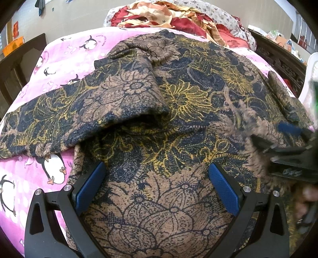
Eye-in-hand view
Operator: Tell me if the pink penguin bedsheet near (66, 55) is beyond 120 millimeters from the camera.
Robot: Yes
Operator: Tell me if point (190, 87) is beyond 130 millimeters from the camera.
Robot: Yes
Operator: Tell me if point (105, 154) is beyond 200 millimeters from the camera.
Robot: No
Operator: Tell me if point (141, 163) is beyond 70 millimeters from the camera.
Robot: Yes
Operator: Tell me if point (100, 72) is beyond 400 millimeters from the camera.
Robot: No
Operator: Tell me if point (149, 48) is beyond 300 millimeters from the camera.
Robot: No
